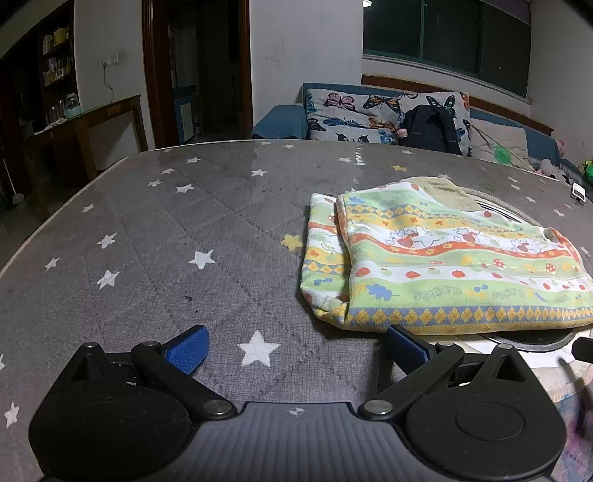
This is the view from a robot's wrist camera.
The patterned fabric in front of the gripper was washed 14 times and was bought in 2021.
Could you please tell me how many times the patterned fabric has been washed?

14 times

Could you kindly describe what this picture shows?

A black gripper with blue pads reaches over a grey quilted surface with a star pattern, where a colourful striped cloth lies on the right, with patterned cushions and a dark window in the background.

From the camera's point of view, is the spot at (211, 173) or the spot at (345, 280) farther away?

The spot at (211, 173)

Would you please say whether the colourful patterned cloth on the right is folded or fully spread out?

The colourful patterned cloth is folded.

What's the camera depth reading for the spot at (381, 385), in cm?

~13.6 centimeters

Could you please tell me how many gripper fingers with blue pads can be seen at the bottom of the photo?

There are two gripper fingers with blue pads.

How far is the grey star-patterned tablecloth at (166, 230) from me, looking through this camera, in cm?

~26.3 centimeters

